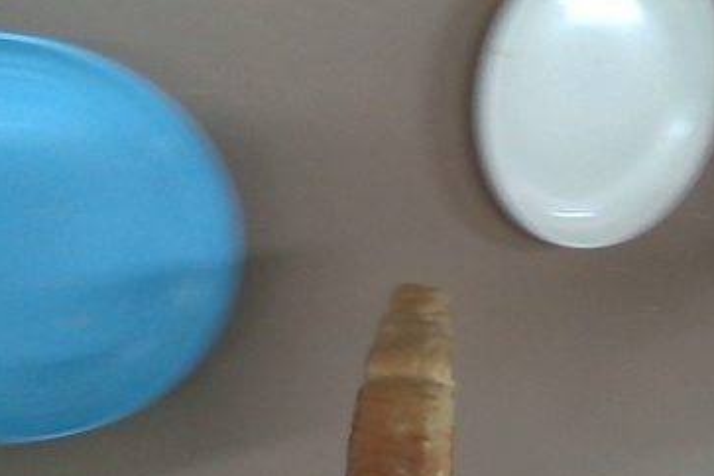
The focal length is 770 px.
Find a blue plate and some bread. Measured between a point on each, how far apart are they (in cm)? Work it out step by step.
Blue plate: at (24, 217), depth ≈ 37.7 cm
Bread: at (400, 471), depth ≈ 12.3 cm
Gap across the image ≈ 21.8 cm
Depth gap = 37.7 − 12.3 = 25.4 cm
Distance = √(gap across the image² + depth gap²) = √(21.8² + 25.4²) = 33.5 cm
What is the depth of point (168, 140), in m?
0.390
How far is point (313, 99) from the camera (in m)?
0.432
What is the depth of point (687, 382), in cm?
69.5
